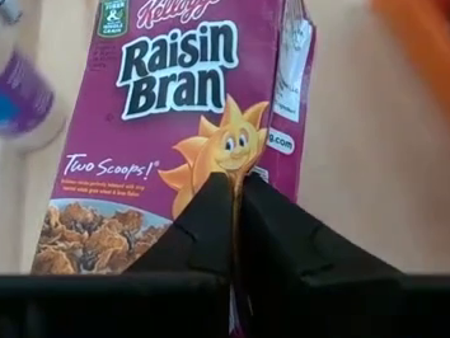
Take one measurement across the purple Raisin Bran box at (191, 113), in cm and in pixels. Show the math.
Actual size ≈ 7.2 cm
Opposite edges: (77, 101), (302, 126)
Size in the image = sqrt((302 - 77)^2 + (126 - 101)^2) = 226 px
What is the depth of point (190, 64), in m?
0.120
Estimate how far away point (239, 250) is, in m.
0.091
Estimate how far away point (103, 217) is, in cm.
11.3
